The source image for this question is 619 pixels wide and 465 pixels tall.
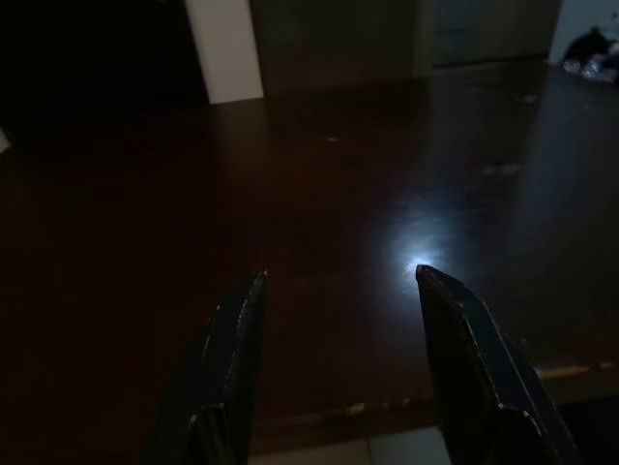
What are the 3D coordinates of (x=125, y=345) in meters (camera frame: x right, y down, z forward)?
(-0.126, 0.077, 0.263)

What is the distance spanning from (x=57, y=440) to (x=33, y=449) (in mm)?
12

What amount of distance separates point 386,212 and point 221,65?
2.206ft

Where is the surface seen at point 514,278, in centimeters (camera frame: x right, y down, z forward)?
(14.2, 3.4, 27.8)

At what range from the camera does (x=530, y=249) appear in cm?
30.3

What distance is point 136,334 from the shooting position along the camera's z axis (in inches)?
10.65

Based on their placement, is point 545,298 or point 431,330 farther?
point 545,298

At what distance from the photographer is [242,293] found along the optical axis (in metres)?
0.09

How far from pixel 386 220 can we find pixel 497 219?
0.312 feet

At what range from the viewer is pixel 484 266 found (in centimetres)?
29.2

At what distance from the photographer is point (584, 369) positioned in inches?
8.67

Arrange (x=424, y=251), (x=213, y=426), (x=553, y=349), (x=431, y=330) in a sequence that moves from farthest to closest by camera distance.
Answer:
1. (x=424, y=251)
2. (x=553, y=349)
3. (x=431, y=330)
4. (x=213, y=426)

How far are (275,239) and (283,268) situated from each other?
0.145 ft

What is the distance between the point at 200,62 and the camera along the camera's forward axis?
867mm

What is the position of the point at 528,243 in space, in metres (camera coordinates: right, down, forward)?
(0.169, 0.010, 0.309)

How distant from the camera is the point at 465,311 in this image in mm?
82

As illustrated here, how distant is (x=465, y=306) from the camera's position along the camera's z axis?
8.3 cm

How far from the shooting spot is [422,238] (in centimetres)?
32.9

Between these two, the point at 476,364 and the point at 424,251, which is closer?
the point at 476,364

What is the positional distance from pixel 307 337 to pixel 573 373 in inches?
6.00

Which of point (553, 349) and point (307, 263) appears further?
point (307, 263)

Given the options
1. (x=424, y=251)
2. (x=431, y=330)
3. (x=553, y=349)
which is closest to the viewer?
(x=431, y=330)

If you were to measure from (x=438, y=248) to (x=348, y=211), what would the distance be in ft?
0.32
